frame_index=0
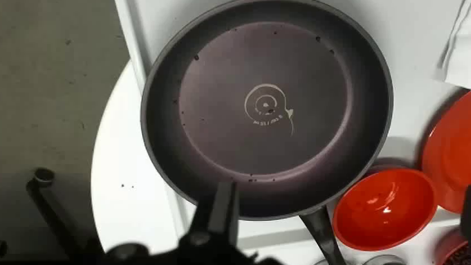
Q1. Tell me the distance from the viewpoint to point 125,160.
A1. Roughly 23.9 in.

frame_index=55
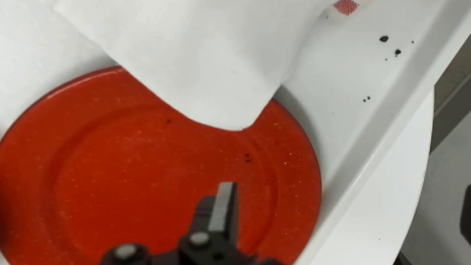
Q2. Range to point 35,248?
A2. Estimated at 13.4 in.

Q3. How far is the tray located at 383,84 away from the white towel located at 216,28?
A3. Just about 6.1 in.

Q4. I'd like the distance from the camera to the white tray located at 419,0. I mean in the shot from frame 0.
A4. Somewhere near 19.8 in.

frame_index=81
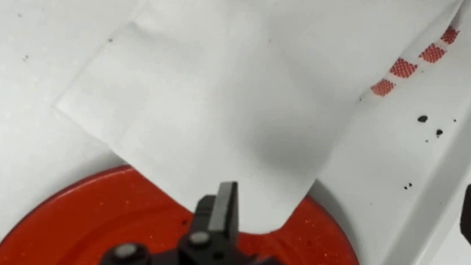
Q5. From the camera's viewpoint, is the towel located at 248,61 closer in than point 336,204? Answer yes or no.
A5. yes

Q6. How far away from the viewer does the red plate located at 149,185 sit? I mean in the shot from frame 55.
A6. 13.6 in from the camera.

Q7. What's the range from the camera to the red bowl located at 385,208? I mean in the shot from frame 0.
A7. It's about 25.1 in away.

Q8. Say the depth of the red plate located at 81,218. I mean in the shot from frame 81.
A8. It's about 10.2 in away.

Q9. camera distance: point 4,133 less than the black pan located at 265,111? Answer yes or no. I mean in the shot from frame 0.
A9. no

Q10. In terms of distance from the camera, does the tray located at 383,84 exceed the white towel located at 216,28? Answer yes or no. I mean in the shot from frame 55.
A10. yes

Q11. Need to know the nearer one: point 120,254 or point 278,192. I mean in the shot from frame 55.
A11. Closer: point 120,254

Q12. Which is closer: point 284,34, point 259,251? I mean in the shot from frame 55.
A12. Point 284,34, by the look of it.

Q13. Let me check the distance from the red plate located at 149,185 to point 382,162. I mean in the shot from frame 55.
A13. About 8.3 in apart.

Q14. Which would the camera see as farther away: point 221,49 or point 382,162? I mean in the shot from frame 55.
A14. Point 382,162 is further away.

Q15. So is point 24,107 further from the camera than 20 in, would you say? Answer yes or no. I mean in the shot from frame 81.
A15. no

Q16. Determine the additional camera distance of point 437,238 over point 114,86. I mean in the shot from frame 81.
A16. 1.7 in farther.

